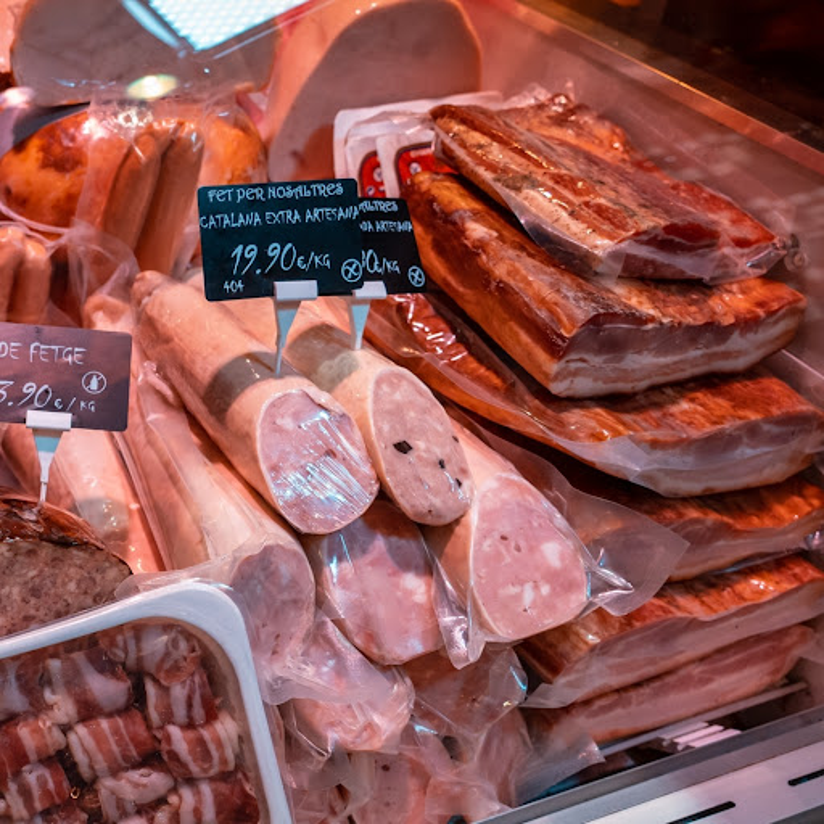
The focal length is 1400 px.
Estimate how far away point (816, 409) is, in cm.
90.6
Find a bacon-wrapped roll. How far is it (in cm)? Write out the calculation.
Pixel: (155, 650)
Edges: (102, 639), (198, 660)
Apparent size = √((198 - 102)² + (660 - 639)²) = 98 px
True size ≈ 4.6 cm
Distance from the camera = focal length · true size / apparent size = 1400 · 4.6 / 98 = 65.7 cm
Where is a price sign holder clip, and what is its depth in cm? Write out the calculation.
Pixel: (47, 438)
Edges: (42, 502), (49, 412)
Apparent size = √((49 - 42)² + (502 - 412)²) = 90 px
True size ≈ 4.5 cm
Distance from the camera = focal length · true size / apparent size = 1400 · 4.5 / 90 = 70.0 cm
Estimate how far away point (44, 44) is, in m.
0.883
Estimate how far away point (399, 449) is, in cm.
74.6
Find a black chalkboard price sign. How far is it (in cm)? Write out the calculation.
Pixel: (280, 237)
Edges: (201, 243), (359, 232)
Apparent size = √((359 - 201)² + (243 - 232)²) = 158 px
True size ≈ 8.6 cm
Distance from the camera = focal length · true size / apparent size = 1400 · 8.6 / 158 = 76.2 cm
